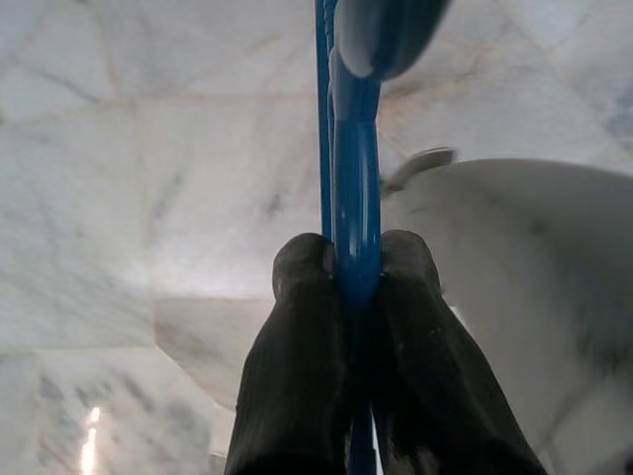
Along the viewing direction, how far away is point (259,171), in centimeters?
Maybe 62.2 cm.
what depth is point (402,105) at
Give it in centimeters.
57.7 cm or so.
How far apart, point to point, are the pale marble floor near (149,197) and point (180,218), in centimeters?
Just about 6.2 cm.
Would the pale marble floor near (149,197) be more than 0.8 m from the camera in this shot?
no
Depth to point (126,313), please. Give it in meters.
It's roughly 0.692 m from the lens.
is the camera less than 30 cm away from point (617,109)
no
